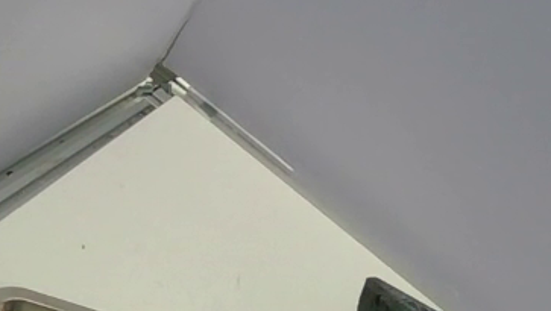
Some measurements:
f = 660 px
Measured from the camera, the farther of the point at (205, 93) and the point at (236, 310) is the point at (205, 93).
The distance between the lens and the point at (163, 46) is 791 mm.
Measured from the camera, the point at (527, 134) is 713 mm away.
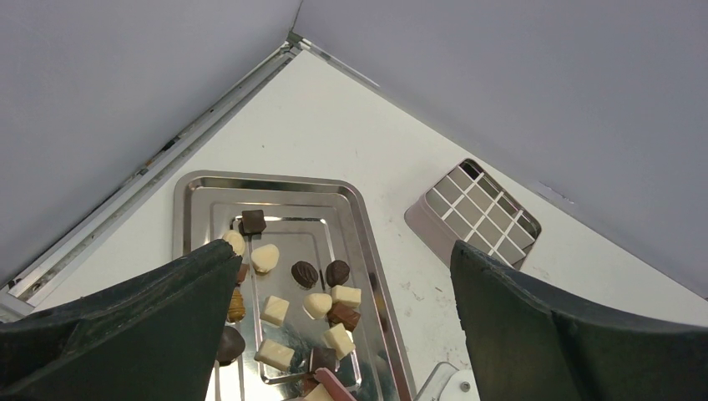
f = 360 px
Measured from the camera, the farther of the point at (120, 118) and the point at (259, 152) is the point at (259, 152).
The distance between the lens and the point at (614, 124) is 660 mm.
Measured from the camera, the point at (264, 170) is 518 mm away.
